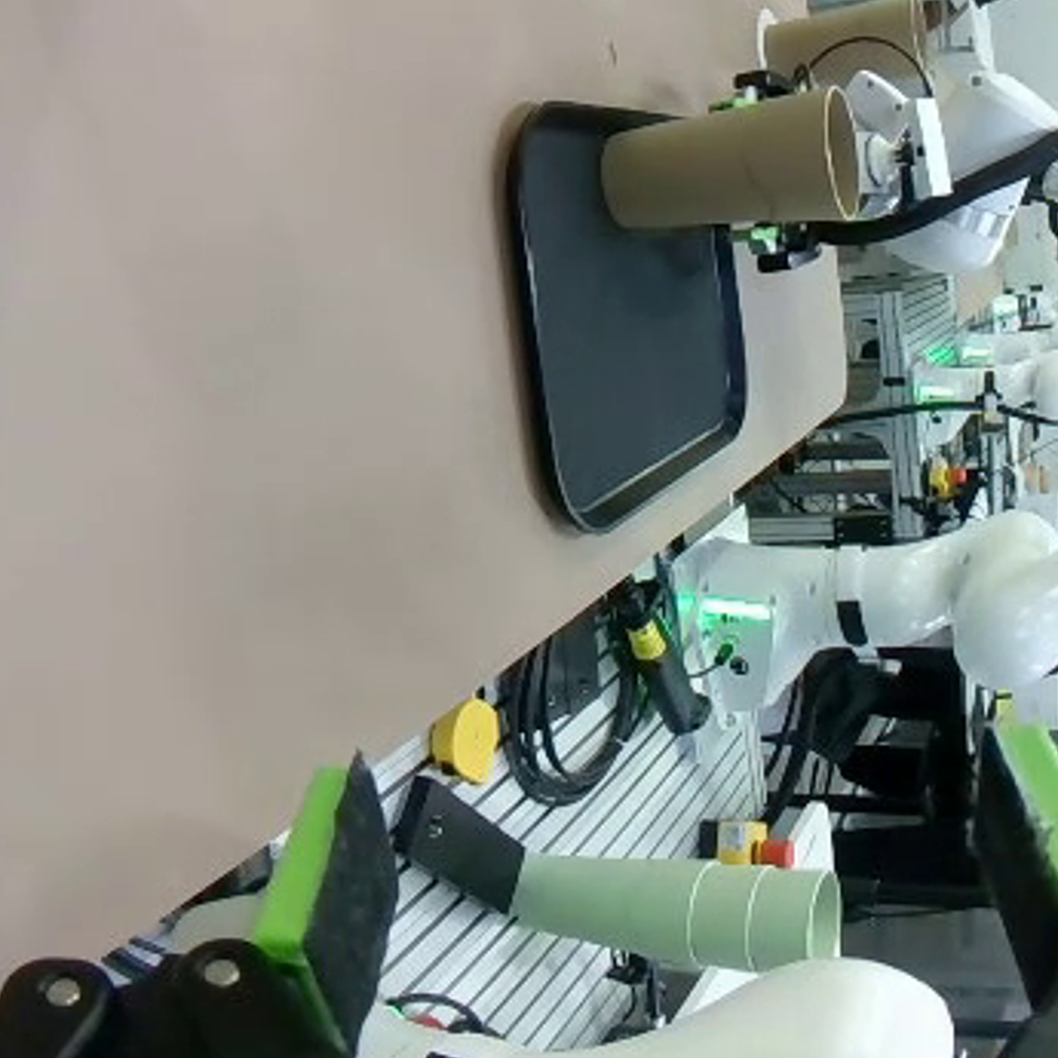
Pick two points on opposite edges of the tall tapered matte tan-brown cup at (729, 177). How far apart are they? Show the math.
Physical size ≈ 7.1 cm
Opposite edges: (727, 113), (732, 223)
Apparent size = sqrt((732 - 727)^2 + (223 - 113)^2) = 110 px
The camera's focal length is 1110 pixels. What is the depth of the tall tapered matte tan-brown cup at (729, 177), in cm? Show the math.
Distance from the camera = focal length * physical size / apparent size = 1110 * 7.1 / 110 = 71.6 cm
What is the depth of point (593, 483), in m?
0.69
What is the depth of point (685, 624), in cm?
112.1
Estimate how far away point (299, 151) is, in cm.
45.4
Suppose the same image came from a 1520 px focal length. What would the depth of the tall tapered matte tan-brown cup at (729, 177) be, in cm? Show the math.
Distance from the camera = focal length * physical size / apparent size = 1520 * 7.1 / 110 = 98.1 cm
